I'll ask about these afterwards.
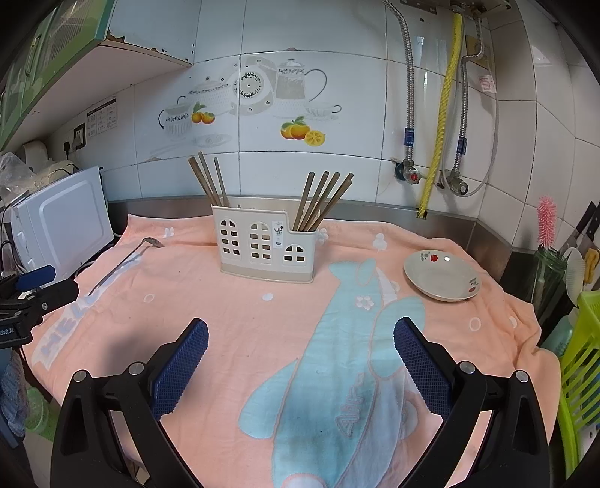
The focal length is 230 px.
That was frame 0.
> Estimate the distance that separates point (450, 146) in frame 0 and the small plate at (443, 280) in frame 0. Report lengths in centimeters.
31.0
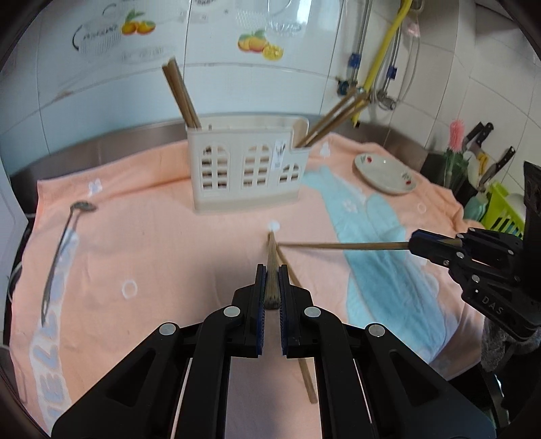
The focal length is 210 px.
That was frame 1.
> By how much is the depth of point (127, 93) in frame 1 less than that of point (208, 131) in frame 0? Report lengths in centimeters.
20.4
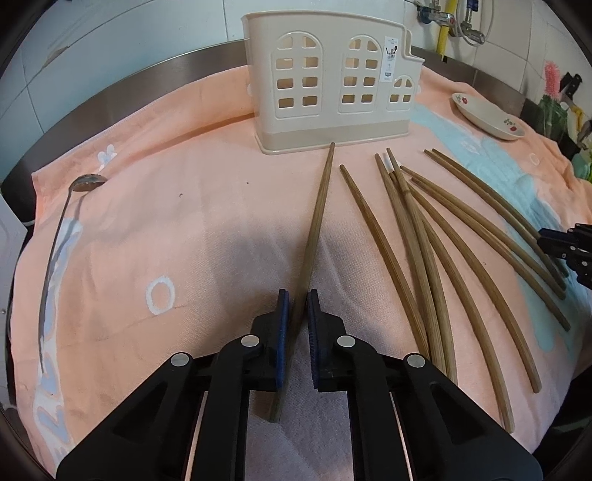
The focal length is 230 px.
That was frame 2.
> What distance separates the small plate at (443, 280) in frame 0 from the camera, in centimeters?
43.2
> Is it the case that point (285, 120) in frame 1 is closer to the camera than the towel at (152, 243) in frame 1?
No.
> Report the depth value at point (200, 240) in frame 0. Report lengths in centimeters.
53.9
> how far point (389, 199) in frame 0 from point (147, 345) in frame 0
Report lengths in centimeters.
58.0
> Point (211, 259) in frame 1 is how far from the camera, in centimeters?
26.6
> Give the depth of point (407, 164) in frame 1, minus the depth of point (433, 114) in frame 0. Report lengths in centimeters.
17.4
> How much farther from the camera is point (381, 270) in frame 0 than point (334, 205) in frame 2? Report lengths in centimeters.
31.3
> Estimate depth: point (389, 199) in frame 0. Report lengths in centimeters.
51.9
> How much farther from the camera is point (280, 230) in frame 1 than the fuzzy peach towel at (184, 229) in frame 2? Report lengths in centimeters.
16.4
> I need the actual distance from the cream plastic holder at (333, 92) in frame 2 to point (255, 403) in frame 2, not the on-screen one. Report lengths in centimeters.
24.1
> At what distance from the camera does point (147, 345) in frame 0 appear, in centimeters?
27.9
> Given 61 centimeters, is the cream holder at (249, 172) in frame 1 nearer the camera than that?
Yes.
